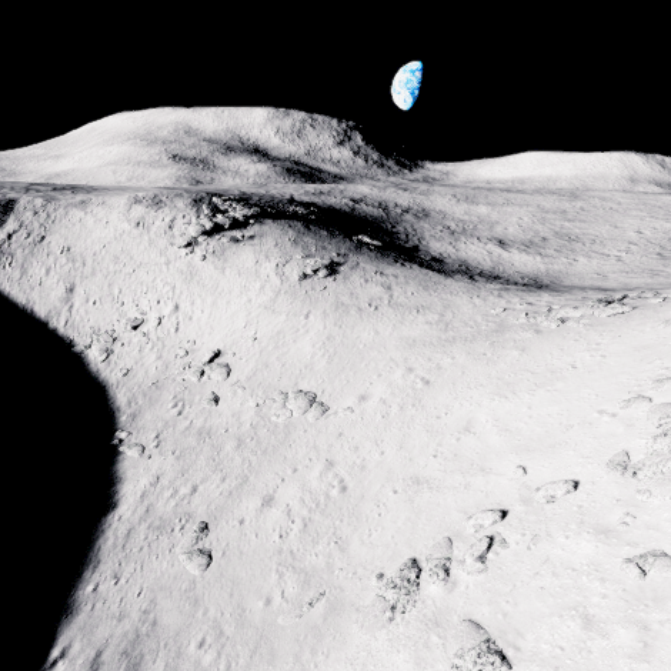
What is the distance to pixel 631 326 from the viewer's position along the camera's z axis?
20.4m

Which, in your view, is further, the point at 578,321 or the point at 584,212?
the point at 584,212

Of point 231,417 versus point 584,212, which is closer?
point 231,417

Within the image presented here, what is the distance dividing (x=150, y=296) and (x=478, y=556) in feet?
125

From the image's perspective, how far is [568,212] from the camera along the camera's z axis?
253 ft

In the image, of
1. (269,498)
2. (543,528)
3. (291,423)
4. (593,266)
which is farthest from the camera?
(593,266)

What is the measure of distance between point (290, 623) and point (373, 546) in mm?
3498

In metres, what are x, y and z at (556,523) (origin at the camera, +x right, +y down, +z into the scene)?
(6.05, 5.15, 11.82)

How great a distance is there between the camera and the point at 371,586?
13.5 metres

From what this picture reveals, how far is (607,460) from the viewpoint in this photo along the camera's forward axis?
12.8 m

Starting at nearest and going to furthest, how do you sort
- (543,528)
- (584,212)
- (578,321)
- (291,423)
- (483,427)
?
1. (543,528)
2. (483,427)
3. (578,321)
4. (291,423)
5. (584,212)

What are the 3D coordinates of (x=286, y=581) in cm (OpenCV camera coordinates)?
(-170, 866, 1580)

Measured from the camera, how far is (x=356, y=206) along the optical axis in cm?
8059

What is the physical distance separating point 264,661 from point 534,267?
1926 inches

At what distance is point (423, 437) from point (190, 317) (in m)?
26.9

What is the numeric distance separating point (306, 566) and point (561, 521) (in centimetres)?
904

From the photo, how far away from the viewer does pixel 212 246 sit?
1849 inches

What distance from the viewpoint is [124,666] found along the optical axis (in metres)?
14.6

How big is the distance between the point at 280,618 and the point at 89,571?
10370mm

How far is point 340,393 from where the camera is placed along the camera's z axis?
92.1 ft

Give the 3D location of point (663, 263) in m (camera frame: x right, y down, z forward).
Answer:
(34.96, -7.68, 46.42)

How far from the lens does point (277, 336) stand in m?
36.9

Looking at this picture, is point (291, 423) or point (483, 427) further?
point (291, 423)
